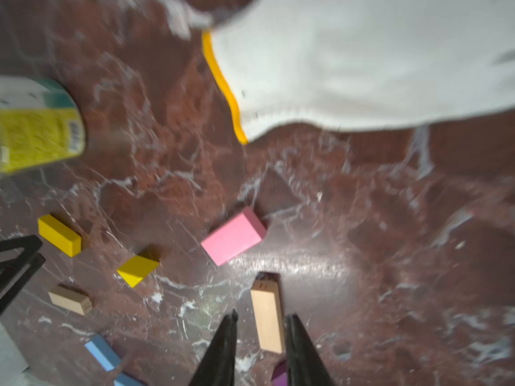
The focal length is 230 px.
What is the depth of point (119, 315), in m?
0.348
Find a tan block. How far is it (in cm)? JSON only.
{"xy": [267, 306], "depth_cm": 22.3}
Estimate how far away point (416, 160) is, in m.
0.153
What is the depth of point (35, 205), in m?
0.321
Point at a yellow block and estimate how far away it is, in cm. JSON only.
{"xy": [59, 235], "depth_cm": 30.2}
